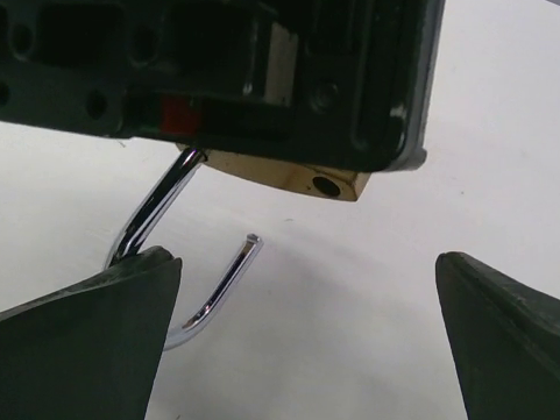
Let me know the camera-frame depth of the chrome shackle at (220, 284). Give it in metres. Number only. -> 0.23
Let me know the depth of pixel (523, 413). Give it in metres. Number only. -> 0.09
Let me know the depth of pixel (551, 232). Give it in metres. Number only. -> 0.27
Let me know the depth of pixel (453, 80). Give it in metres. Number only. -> 0.35
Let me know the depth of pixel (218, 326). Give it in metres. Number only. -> 0.22
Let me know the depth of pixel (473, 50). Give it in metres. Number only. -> 0.38
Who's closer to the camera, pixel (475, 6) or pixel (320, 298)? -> pixel (320, 298)
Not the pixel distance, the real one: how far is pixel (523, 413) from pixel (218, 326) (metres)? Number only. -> 0.15
